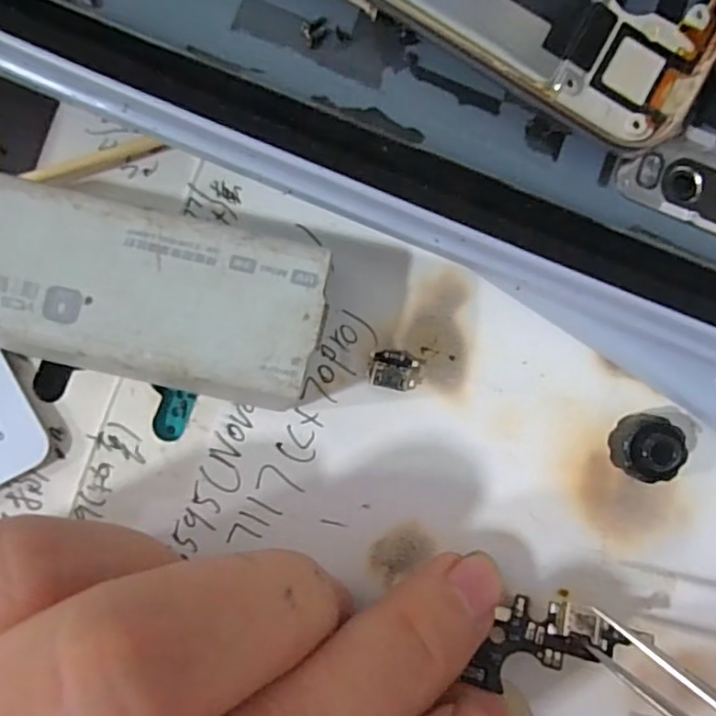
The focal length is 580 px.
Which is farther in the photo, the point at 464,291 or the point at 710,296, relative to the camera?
the point at 464,291

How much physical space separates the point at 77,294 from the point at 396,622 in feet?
0.24

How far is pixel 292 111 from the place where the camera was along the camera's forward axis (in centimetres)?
10.0

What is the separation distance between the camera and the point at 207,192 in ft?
0.39

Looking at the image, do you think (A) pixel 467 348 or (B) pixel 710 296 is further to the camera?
(A) pixel 467 348

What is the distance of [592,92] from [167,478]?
106 mm

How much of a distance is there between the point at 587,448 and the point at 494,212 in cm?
5.5

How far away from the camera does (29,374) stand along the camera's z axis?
114mm

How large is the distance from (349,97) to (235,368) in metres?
0.05

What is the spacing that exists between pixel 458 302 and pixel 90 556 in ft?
0.26

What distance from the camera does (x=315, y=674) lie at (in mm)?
79

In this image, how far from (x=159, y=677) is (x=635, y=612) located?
10.1 cm

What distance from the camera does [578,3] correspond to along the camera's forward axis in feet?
0.33

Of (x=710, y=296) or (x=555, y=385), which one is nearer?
(x=710, y=296)

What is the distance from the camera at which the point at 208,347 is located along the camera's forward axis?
0.10 metres

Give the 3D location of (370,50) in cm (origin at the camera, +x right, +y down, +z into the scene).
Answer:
(0.2, -5.4, 10.4)

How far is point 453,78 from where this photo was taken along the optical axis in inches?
4.09

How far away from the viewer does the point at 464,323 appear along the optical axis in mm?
119

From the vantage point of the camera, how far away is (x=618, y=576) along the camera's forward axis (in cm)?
11.9

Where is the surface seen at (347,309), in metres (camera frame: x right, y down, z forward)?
(-0.002, -0.010, 0.118)

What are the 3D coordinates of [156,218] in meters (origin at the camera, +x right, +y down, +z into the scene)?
(-0.034, -0.023, 0.100)
